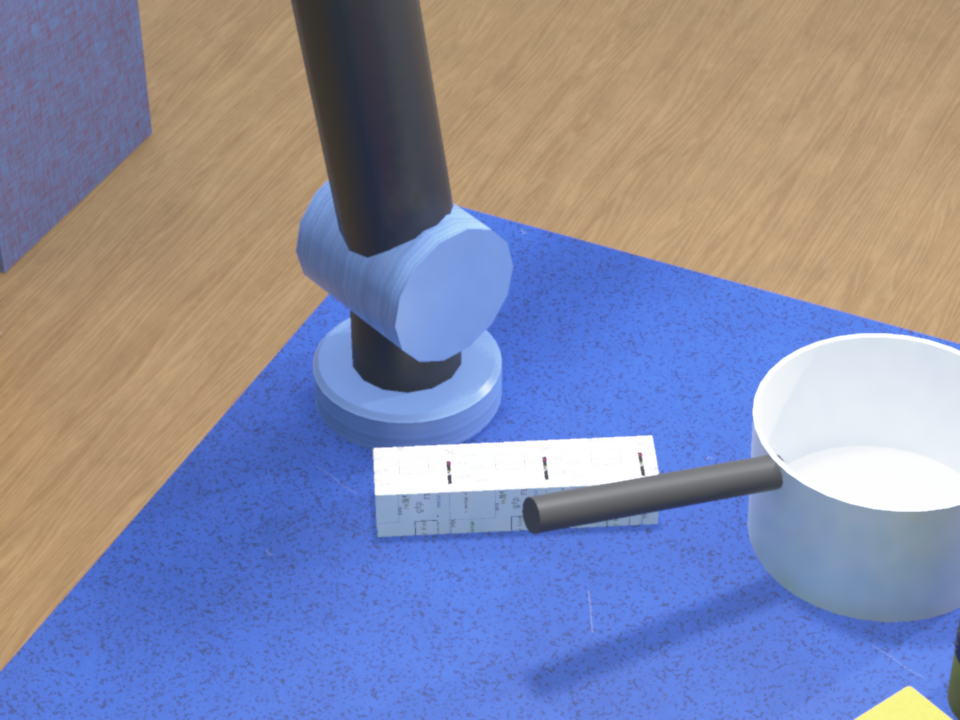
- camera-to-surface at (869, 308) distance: 2.8 m
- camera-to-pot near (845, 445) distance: 1.6 m
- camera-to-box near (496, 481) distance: 1.5 m
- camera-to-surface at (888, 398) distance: 1.6 m
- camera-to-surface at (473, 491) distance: 1.5 m
